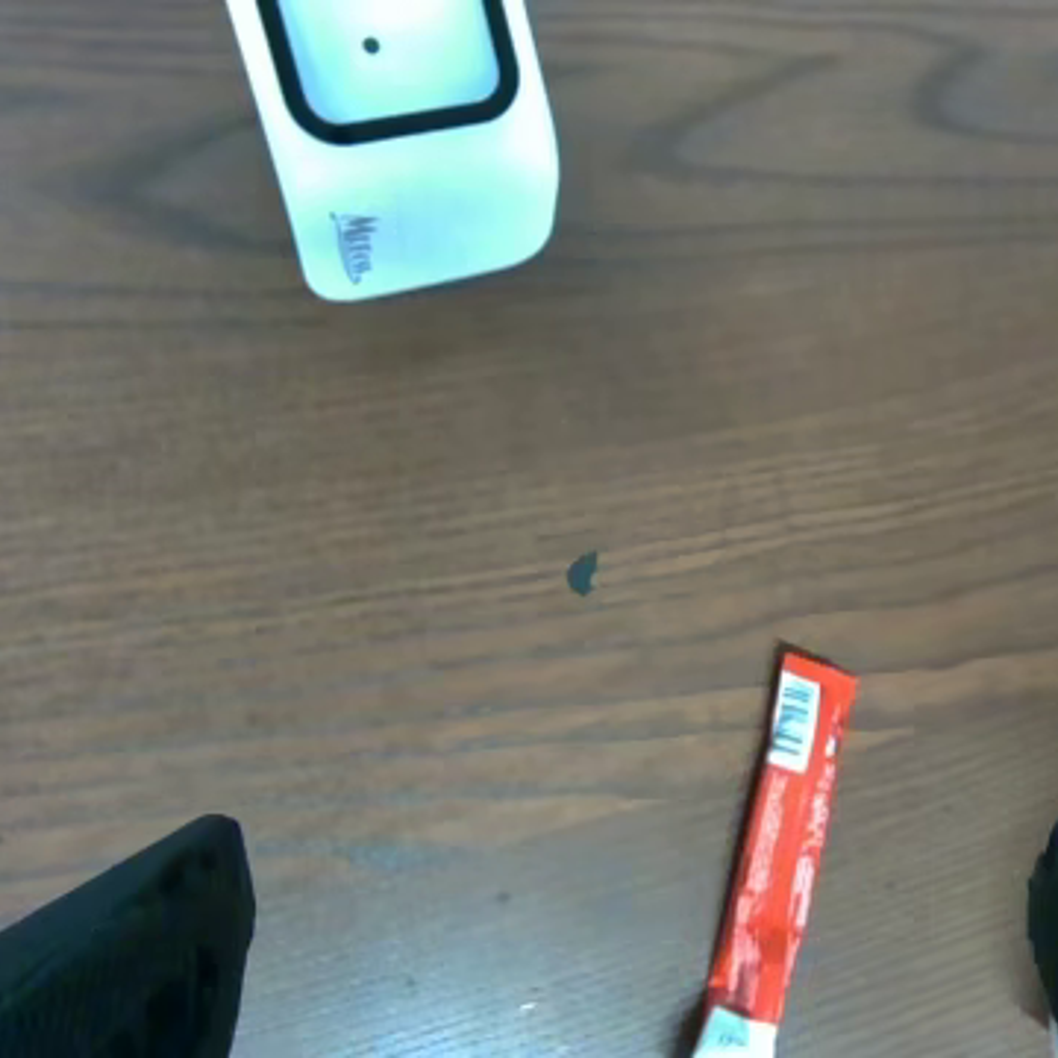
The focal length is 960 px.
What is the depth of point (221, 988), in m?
0.089
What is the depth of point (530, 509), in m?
0.344
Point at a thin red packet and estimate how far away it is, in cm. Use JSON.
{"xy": [786, 836], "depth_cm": 33.3}
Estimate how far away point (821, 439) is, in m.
0.377
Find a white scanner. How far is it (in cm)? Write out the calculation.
Location: (401, 89)
Edges: (272, 157), (544, 94)
Size in pixels = √((544 - 272)² + (157 - 94)²) = 279 px
Real size ≈ 8.6 cm
Distance from the camera = focal length · real size / size in pixels = 960 · 8.6 / 279 = 29.6 cm
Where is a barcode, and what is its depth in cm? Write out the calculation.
Location: (797, 692)
Edges: (785, 765), (802, 679)
Size in pixels = √((802 - 785)² + (765 - 679)²) = 88 px
Real size ≈ 3.1 cm
Distance from the camera = focal length · real size / size in pixels = 960 · 3.1 / 88 = 33.8 cm
